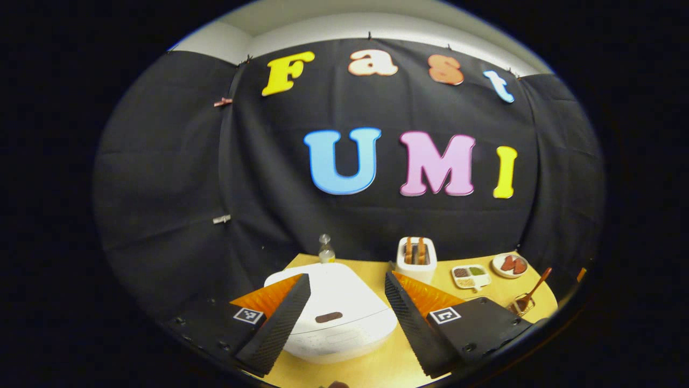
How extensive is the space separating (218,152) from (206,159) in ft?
0.300

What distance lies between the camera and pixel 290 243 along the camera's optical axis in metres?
0.812

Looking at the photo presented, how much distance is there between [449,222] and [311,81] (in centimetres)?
99.2

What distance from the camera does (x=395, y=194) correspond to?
2.278ft

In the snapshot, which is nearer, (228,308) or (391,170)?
(228,308)

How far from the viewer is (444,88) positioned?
534 millimetres

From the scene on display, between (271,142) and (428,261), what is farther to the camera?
(271,142)

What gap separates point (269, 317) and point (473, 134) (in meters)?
0.880

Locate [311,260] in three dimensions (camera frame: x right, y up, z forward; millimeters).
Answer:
(-154, -331, 739)

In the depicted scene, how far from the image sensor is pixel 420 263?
1.451 ft

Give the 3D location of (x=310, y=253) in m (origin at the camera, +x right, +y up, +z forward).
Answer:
(-0.165, -0.309, 0.793)

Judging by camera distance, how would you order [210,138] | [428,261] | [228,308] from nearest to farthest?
[228,308] → [428,261] → [210,138]

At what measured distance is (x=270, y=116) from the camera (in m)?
0.712

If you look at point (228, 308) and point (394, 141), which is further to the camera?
point (394, 141)

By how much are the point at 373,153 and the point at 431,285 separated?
632mm

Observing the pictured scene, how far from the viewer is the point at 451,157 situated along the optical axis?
61.3 cm

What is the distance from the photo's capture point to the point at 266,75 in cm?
65.5

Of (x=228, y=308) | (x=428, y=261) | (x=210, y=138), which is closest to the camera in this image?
(x=228, y=308)

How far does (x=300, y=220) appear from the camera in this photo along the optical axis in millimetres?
761

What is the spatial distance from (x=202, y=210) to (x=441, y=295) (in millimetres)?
927

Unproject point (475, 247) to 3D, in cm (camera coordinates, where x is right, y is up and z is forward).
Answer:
(67.6, -29.0, 66.3)

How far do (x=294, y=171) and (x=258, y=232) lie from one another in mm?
414

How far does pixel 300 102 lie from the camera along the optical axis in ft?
2.207
